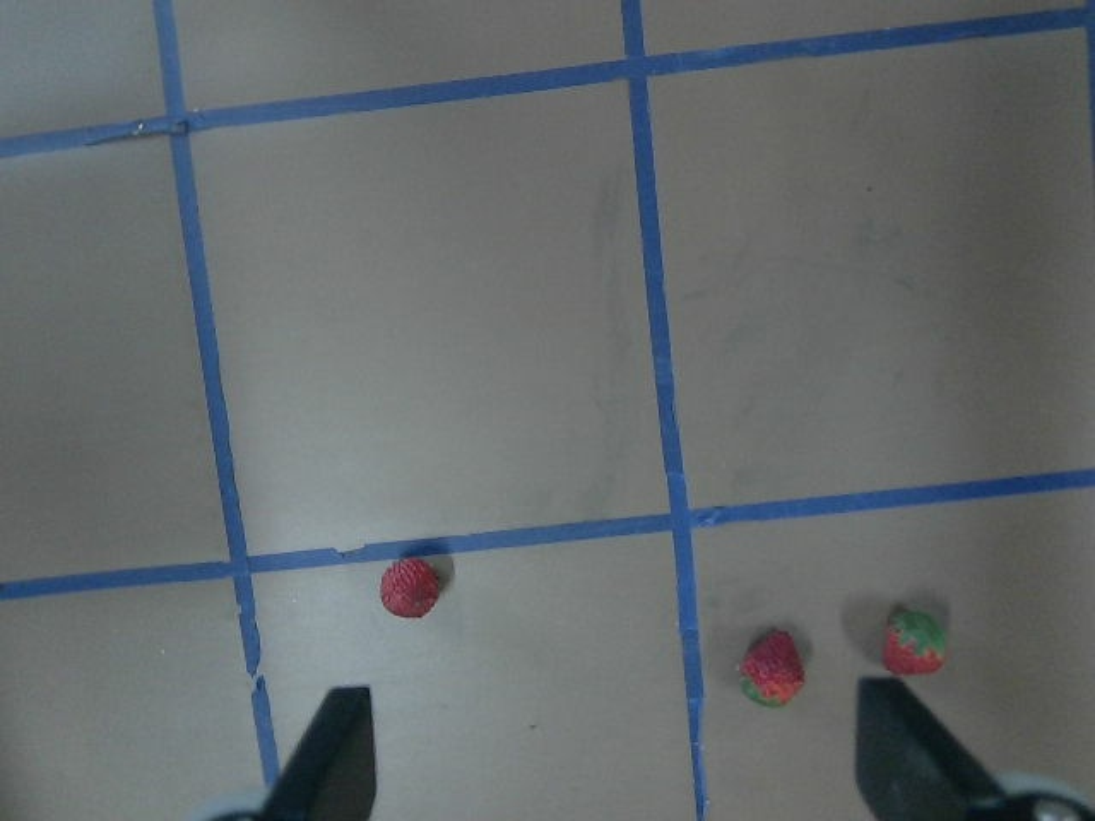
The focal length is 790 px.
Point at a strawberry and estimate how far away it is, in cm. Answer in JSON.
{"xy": [914, 650], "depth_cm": 41.1}
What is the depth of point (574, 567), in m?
0.44
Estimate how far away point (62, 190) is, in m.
0.42
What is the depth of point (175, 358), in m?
0.42
